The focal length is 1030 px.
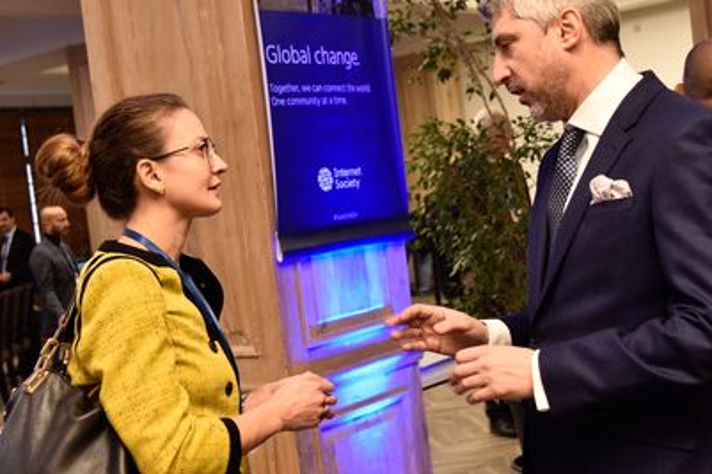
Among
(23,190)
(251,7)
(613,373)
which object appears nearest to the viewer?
(613,373)

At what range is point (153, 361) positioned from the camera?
165 cm

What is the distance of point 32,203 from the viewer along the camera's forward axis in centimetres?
1666

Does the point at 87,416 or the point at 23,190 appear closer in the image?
the point at 87,416

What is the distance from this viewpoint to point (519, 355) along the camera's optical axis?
161 cm

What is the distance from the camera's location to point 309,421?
184cm

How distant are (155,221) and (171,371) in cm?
34

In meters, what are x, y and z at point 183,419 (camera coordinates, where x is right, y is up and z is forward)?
(-0.28, -0.30, 1.66)

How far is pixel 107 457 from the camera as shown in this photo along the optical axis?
164 centimetres

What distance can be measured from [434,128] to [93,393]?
3359 millimetres

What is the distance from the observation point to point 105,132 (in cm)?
192

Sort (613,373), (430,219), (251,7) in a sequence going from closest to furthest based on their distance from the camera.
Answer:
1. (613,373)
2. (251,7)
3. (430,219)

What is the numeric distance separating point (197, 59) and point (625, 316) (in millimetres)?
2196

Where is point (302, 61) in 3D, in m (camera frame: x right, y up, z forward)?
(-0.18, 0.60, 3.54)

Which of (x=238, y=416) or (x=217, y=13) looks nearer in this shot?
(x=238, y=416)

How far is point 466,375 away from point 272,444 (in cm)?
196

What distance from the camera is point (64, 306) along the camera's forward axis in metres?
7.78

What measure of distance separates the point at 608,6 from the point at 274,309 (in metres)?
1.93

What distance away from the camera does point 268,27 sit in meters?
3.38

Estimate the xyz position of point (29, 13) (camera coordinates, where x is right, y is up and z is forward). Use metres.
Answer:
(-3.10, 2.13, 9.70)

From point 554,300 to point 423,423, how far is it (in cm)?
242

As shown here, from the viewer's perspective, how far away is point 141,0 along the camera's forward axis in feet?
11.8

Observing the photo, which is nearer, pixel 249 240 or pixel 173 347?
pixel 173 347
